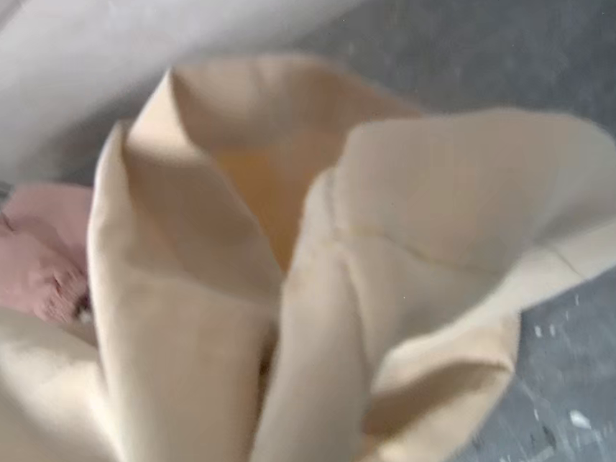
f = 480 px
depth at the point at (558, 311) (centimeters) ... 33
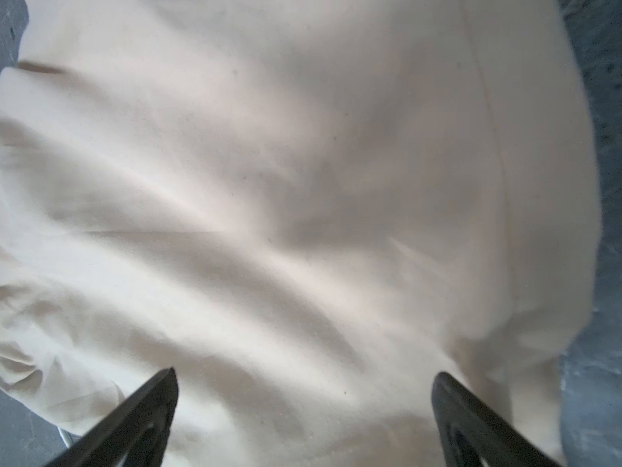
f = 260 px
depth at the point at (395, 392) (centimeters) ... 13
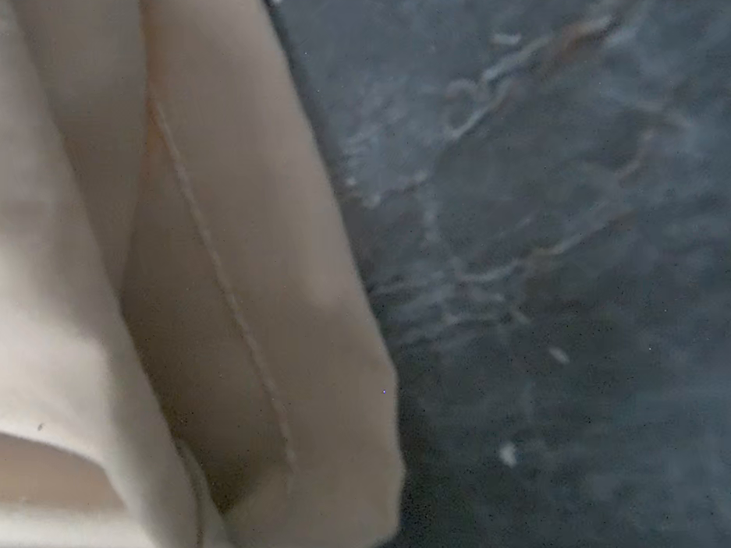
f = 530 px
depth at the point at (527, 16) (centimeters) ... 7
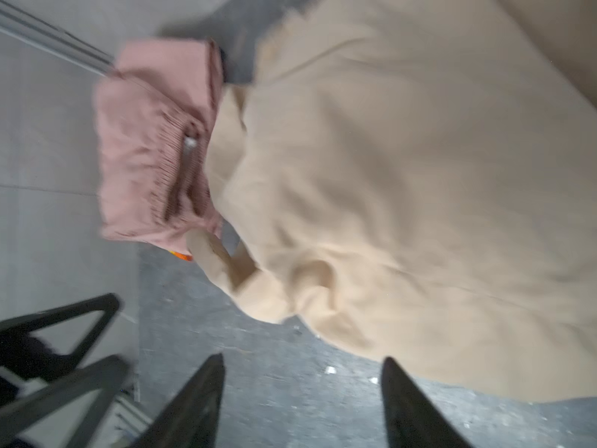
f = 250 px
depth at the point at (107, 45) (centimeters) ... 55
